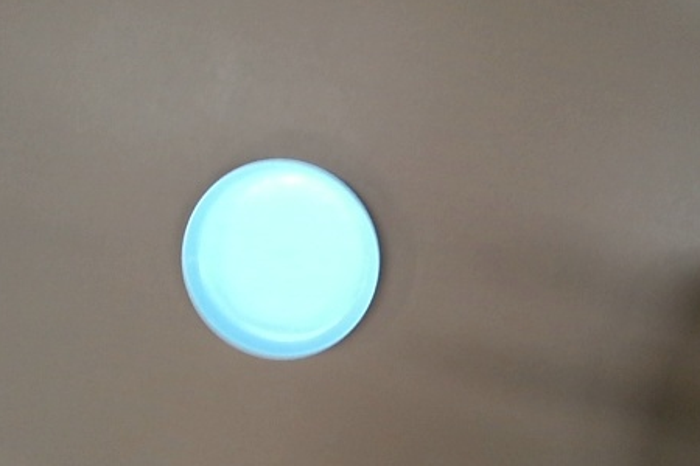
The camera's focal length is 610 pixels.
The blue plate near (x=280, y=247) sits 571 millimeters from the camera.
The blue plate near (x=280, y=247) is roughly 185 millimeters across.
